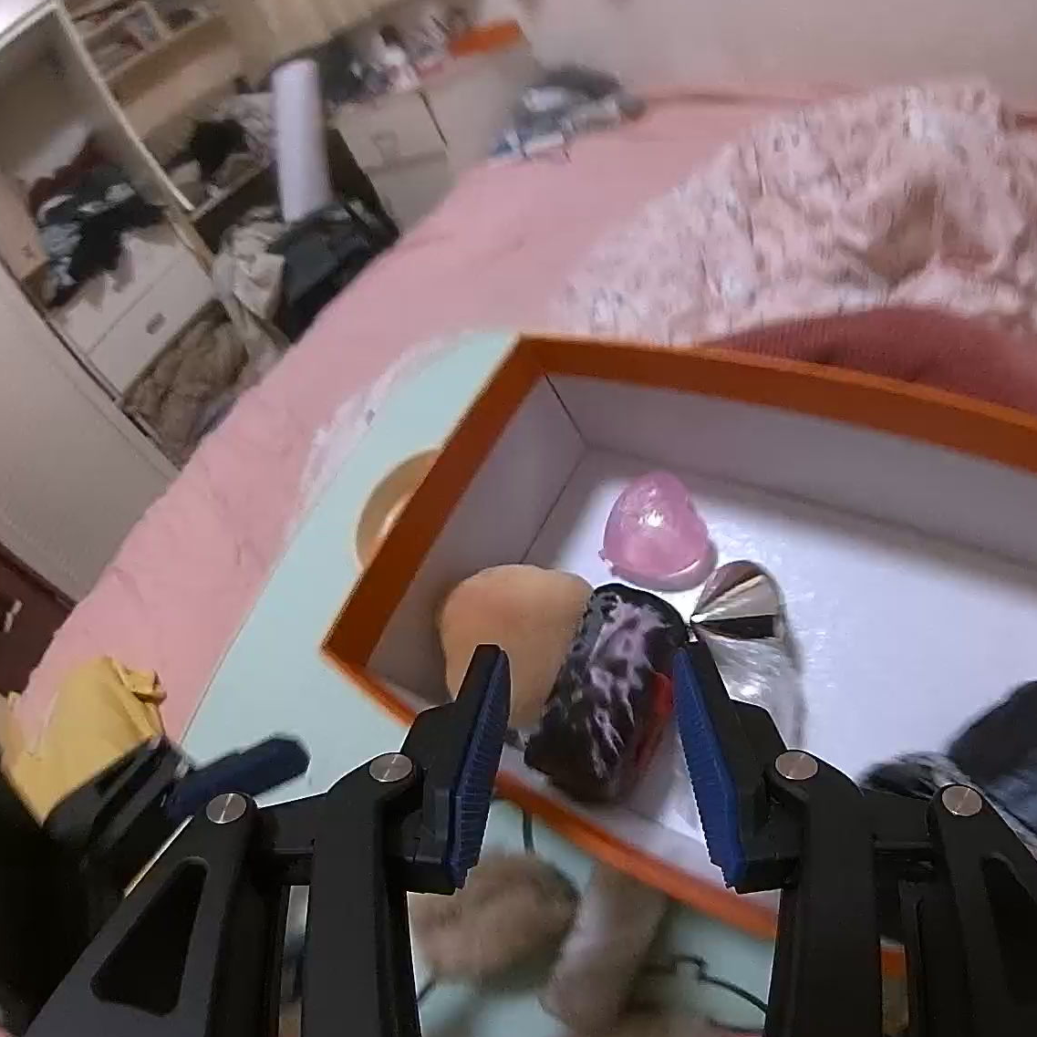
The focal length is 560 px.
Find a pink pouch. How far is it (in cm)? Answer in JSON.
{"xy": [652, 532], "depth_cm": 19.5}
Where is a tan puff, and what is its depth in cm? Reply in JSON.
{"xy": [513, 626], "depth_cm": 17.3}
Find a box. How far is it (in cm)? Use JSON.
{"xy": [910, 416], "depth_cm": 13.4}
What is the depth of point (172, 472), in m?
1.542
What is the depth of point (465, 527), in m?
0.194
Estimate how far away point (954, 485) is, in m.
0.142
